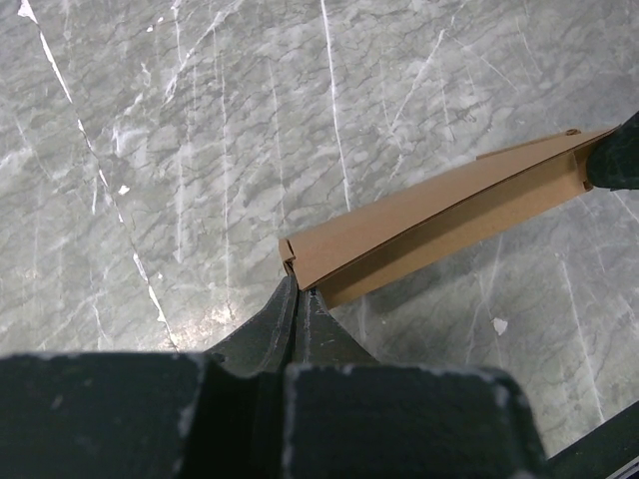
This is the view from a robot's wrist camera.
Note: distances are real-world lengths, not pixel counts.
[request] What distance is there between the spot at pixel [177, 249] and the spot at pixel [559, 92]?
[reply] Roughly 27.7 cm in a straight line.
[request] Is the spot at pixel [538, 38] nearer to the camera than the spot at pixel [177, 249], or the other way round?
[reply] It's the spot at pixel [177, 249].
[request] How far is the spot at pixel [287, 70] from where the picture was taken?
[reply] The camera is 26.8 cm from the spot at pixel [287, 70].
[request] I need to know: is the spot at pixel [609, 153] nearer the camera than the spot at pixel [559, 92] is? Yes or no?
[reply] yes
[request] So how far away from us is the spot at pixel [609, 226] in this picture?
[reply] About 24.5 cm from the camera.
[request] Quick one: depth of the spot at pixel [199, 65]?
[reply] It's roughly 26.8 cm from the lens.
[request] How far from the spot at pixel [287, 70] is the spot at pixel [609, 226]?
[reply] That's roughly 23.4 cm.
